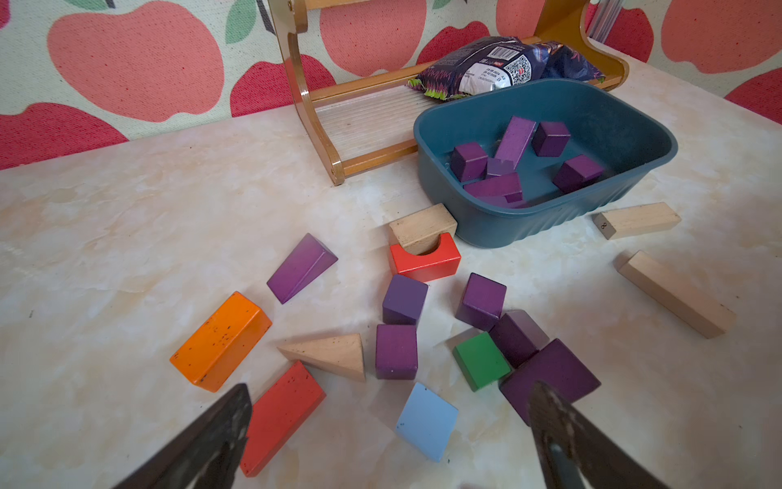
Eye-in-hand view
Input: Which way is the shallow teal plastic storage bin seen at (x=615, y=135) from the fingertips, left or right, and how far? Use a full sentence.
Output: Compared with the fingertips, the shallow teal plastic storage bin seen at (x=615, y=135) sits off to the side by 261 mm right.
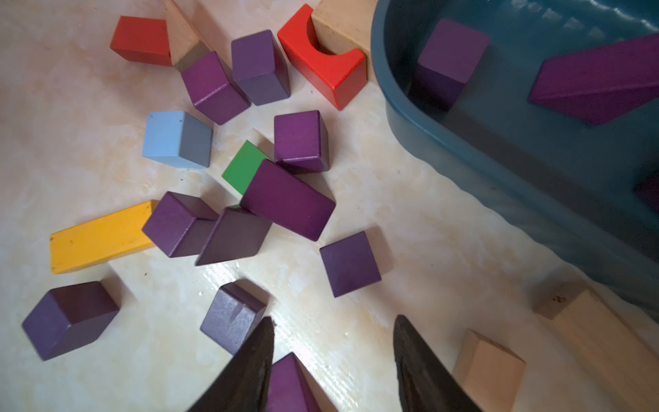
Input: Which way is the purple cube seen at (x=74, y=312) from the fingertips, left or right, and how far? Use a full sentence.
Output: Compared with the fingertips, the purple cube seen at (x=74, y=312) sits off to the side by 171 mm left.
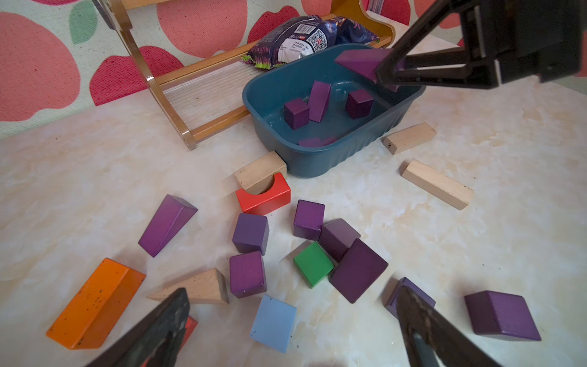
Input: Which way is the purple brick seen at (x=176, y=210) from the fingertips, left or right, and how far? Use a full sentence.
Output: Compared with the fingertips, the purple brick seen at (x=176, y=210) sits off to the side by 125 mm left.
